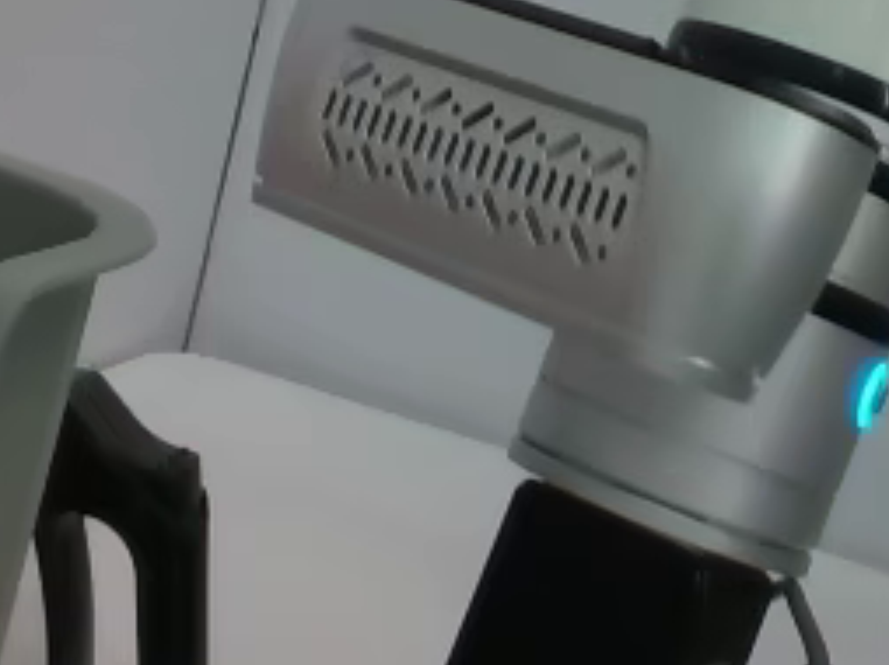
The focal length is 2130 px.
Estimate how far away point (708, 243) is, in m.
0.359
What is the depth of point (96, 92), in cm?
87.0
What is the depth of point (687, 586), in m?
0.393
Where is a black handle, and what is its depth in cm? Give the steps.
Position in the image: (113, 477)
Edge pixels: (47, 605), (204, 605)
Apparent size = 204 - 47 = 157 px
Actual size: about 4.0 cm
Depth = focal length * actual size / apparent size = 2130 * 4.0 / 157 = 54.3 cm
